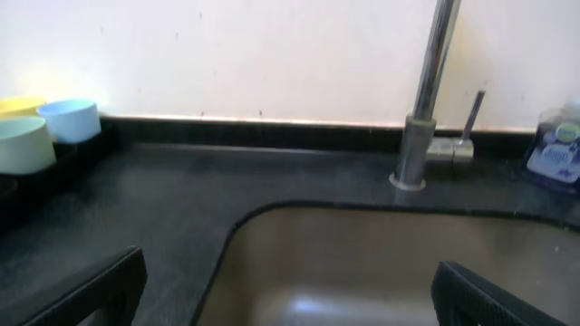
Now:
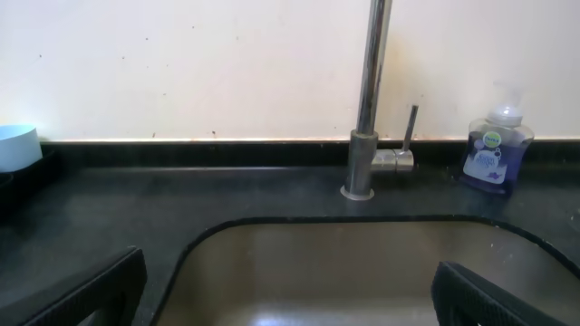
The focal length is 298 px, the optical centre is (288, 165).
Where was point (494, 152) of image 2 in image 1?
[568, 147]
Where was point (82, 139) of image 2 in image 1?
[136, 115]
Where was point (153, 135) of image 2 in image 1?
[202, 114]
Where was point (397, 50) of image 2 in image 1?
[462, 31]
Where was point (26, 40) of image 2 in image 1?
[90, 18]
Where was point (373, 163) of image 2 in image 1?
[429, 152]
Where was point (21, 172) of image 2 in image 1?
[83, 144]
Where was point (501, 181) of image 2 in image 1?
[574, 179]
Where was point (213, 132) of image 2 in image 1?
[260, 112]
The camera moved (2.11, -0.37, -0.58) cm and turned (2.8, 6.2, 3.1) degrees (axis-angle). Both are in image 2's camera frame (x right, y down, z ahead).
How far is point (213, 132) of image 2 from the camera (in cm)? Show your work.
Match in image 1: (260, 112)
Lens distortion: small
Without the rotation = (260, 112) rotated by (-2.8, -6.2, -3.1) degrees = (225, 129)
Shift in x = 225 - 213 = 12 px
Pixels from centre = 225 - 288 = -63 px
Depth = (focal length * move right - pixels from centre * move ahead) / shift = (298 * 2.11 - (-63) * (-0.58)) / 12 = (628.78 - 36.54) / 12 = 592.24 / 12 = 49.4 cm
